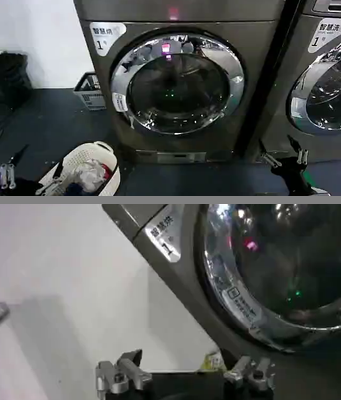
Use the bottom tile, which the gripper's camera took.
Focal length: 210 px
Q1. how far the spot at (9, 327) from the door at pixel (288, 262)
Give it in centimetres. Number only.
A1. 157.9

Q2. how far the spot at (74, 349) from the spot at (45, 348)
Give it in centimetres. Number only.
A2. 18.5

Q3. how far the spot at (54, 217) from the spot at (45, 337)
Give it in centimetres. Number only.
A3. 74.7

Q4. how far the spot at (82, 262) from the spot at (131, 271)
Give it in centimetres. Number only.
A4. 31.4

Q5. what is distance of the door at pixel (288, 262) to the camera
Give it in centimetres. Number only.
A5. 58.8

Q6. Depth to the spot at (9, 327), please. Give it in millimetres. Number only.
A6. 1345

